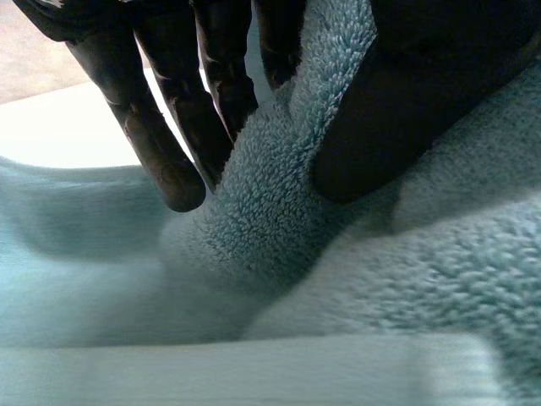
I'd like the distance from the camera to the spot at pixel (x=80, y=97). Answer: 631 mm
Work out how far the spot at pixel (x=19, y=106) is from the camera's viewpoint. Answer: 576 mm
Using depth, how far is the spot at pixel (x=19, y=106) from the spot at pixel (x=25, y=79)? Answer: 69 mm
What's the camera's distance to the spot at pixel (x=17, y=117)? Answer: 531 mm
